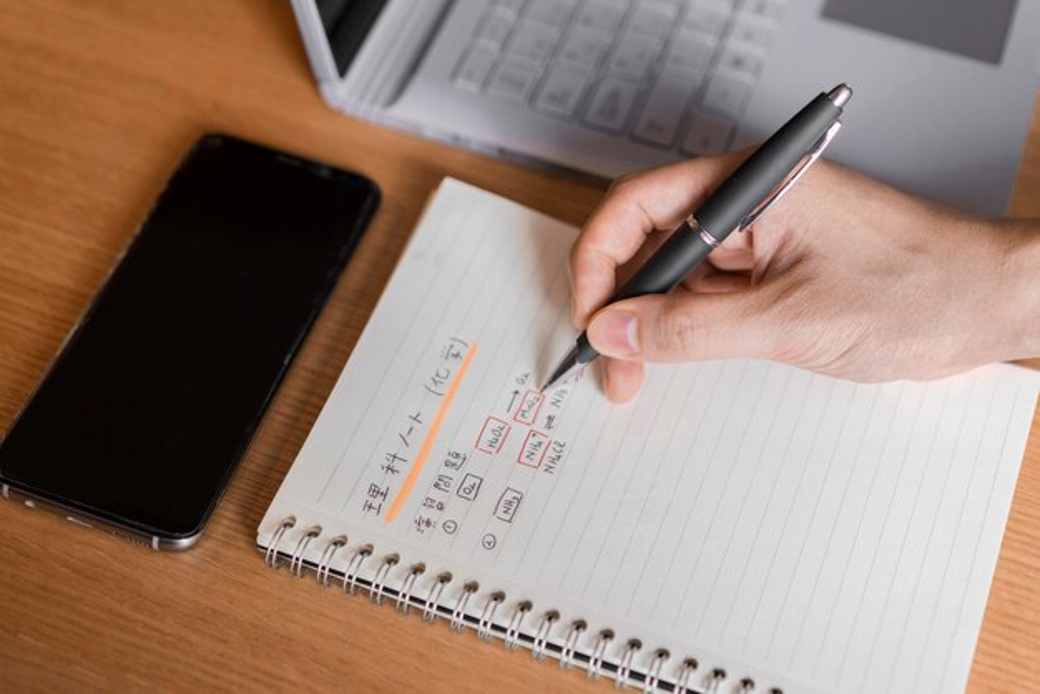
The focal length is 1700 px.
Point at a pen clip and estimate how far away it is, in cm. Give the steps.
Position in the image: (793, 176)
Endpoints: (741, 229), (839, 122)
Apparent size = √((839 - 741)² + (229 - 122)²) = 145 px
Real size ≈ 4.2 cm
Distance from the camera = focal length × real size / apparent size = 1700 × 4.2 / 145 = 49.2 cm
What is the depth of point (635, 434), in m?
0.510
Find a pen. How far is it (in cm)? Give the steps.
Position in the image: (728, 208)
Endpoints: (545, 384), (851, 92)
Apparent size = √((851 - 545)² + (384 - 92)²) = 423 px
Real size ≈ 12.2 cm
Distance from the camera = focal length × real size / apparent size = 1700 × 12.2 / 423 = 49.0 cm
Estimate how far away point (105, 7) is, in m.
0.606
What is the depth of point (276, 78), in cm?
59.0
